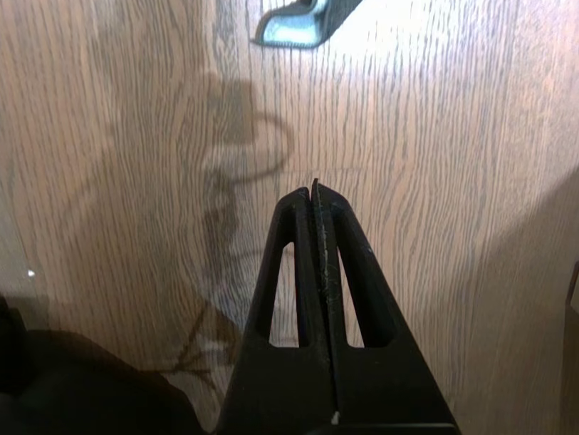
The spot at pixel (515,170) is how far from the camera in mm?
468

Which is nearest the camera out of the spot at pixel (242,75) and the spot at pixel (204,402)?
spot at pixel (242,75)

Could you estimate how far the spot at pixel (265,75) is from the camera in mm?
424

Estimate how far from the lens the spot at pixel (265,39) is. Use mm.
407

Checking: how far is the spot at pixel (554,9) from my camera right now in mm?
410

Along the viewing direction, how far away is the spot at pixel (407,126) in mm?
447

